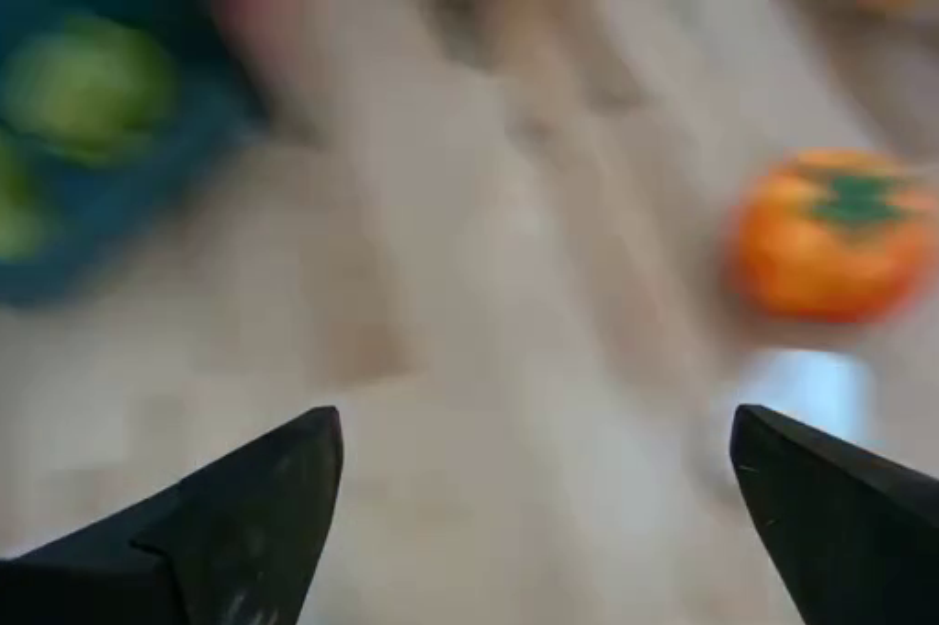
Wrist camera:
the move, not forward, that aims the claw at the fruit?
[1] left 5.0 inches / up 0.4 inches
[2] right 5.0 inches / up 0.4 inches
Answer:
2
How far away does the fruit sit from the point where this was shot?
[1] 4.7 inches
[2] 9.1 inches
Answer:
2
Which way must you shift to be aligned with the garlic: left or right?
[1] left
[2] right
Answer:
2
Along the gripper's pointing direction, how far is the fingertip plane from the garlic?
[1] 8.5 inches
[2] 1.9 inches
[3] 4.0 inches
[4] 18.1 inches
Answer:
3
